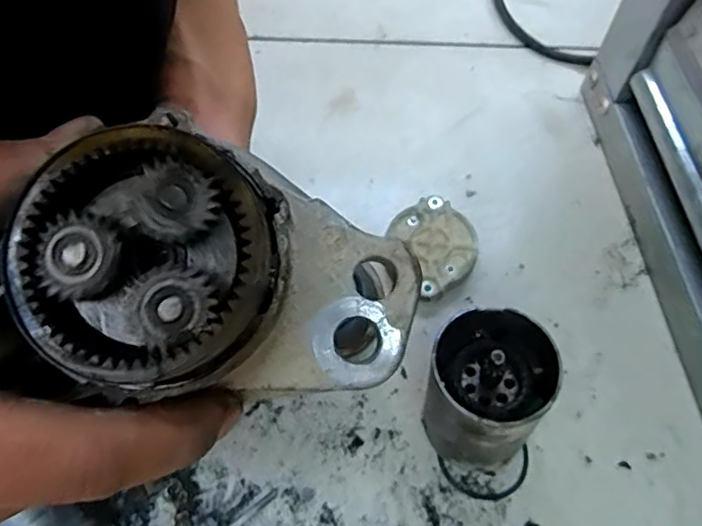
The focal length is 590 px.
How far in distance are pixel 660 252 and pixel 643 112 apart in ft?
0.344

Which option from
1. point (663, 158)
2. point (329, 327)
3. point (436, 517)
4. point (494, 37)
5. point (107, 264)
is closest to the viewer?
point (107, 264)

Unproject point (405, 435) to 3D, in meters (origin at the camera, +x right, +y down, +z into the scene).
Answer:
(0.035, 0.111, 0.390)

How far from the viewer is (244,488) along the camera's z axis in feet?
1.232

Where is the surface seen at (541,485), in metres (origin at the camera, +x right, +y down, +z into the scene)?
(0.117, 0.137, 0.375)

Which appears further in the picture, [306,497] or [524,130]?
[524,130]

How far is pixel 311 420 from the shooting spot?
395 mm

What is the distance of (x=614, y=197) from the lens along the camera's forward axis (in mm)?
476

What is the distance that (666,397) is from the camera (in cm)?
39.9

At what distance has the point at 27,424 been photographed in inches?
4.62

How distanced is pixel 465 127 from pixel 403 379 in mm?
227

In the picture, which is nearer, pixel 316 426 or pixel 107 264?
pixel 107 264

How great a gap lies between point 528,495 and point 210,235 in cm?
30.7

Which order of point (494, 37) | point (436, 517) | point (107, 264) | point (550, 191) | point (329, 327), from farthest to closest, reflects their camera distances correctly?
1. point (494, 37)
2. point (550, 191)
3. point (436, 517)
4. point (329, 327)
5. point (107, 264)

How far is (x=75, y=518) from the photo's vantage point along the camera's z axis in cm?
32.6

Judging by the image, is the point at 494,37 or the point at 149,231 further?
the point at 494,37

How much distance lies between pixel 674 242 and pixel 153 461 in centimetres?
38.9

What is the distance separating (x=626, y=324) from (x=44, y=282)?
394mm

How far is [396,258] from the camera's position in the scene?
0.166 m

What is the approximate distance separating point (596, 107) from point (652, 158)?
0.281 feet

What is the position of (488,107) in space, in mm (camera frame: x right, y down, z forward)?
(119, -136, 516)

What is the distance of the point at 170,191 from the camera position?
0.453 ft

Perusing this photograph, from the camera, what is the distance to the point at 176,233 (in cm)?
13.7
